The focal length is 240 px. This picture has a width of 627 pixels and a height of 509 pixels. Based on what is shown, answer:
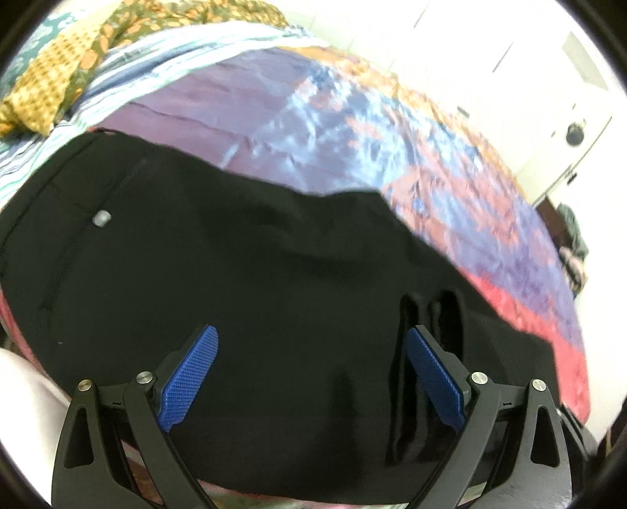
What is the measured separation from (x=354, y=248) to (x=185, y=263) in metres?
0.121

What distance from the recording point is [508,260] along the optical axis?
1.110 feet

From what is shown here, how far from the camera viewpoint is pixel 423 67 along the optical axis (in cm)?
142.7

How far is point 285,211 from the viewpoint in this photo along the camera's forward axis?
0.181 m

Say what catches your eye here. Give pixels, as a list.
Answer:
- small grey button (101,218)

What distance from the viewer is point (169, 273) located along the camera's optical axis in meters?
0.126

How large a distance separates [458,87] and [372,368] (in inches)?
96.52

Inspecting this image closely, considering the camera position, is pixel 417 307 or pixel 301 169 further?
pixel 301 169

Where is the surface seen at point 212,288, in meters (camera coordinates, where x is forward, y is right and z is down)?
(0.131, -0.056, 0.017)

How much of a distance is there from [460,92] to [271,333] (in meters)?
2.486

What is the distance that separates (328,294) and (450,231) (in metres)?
0.245

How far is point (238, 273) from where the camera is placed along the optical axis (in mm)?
142

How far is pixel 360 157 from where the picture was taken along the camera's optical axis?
0.315m

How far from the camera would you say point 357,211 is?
0.206 metres

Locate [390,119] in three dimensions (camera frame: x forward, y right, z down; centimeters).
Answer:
(45.4, 17.9, -31.2)

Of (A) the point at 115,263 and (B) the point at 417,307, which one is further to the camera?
(B) the point at 417,307

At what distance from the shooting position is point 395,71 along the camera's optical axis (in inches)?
60.84

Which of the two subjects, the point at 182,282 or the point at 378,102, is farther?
the point at 378,102
